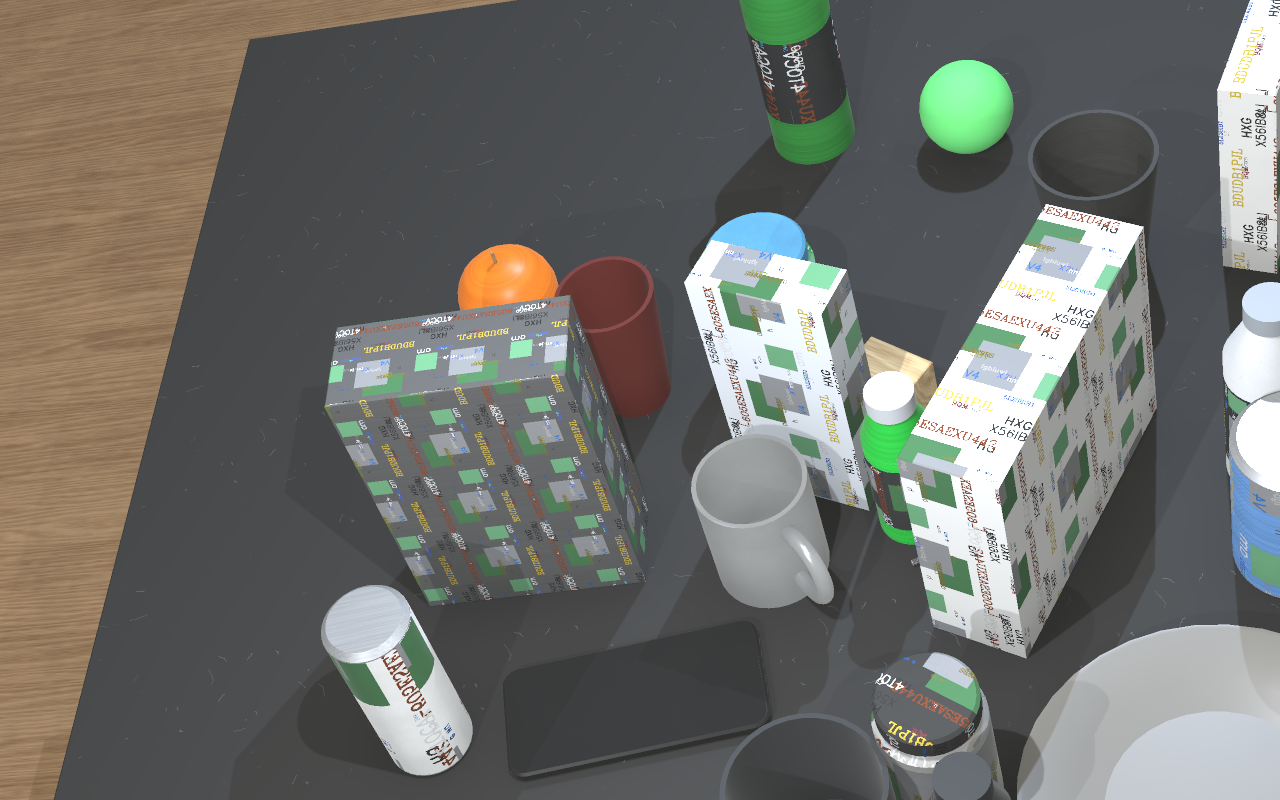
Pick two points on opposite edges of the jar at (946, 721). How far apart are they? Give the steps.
Physical size ≈ 6.1 cm
Edges: (874, 736), (989, 713)
Apparent size = √((989 - 874)² + (736 - 713)²) = 117 px
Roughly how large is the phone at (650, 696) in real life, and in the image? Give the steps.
Physical size ≈ 16.0 cm
Edges: (506, 727), (764, 672)
Apparent size = √((764 - 506)² + (727 - 672)²) = 264 px
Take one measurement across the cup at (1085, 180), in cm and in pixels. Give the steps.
Physical size ≈ 8.3 cm
Edges: (1031, 174), (1154, 188)
Apparent size = √((1154 - 1031)² + (188 - 174)²) = 124 px
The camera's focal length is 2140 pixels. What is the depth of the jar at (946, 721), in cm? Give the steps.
Depth = focal length × physical size / apparent size = 2140 × 6.1 / 117 = 111.6 cm
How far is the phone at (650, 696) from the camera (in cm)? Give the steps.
Depth = focal length × physical size / apparent size = 2140 × 16.0 / 264 = 129.7 cm
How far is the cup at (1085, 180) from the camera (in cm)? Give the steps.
Depth = focal length × physical size / apparent size = 2140 × 8.3 / 124 = 143.2 cm
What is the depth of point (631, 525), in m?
1.331
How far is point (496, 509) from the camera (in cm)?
129.9
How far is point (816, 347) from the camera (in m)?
1.238
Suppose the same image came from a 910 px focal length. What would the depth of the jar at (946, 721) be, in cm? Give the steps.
Depth = focal length × physical size / apparent size = 910 × 6.1 / 117 = 47.4 cm
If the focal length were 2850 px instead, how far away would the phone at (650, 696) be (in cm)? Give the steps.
Depth = focal length × physical size / apparent size = 2850 × 16.0 / 264 = 172.7 cm
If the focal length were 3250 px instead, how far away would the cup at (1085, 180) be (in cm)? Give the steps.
Depth = focal length × physical size / apparent size = 3250 × 8.3 / 124 = 217.5 cm
